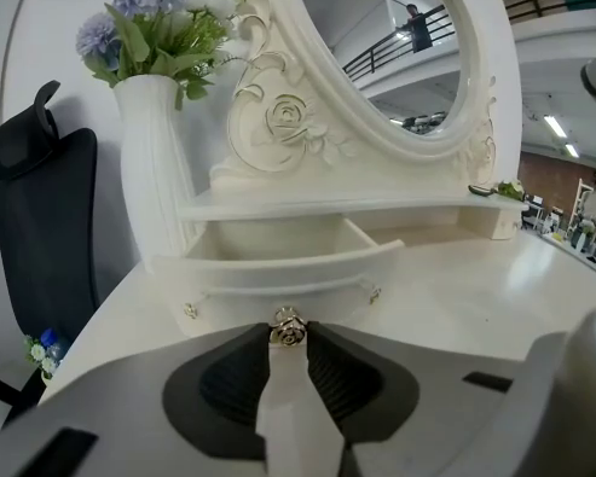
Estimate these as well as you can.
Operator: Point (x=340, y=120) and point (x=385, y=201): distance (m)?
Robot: 0.163 m
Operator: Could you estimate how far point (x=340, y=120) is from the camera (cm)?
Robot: 25.2 cm
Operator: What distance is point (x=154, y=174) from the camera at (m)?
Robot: 0.156 m
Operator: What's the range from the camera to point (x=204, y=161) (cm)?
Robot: 23.8 cm
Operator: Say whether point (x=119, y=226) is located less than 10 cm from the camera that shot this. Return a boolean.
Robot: false
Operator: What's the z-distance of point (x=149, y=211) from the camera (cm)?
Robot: 16.5 cm
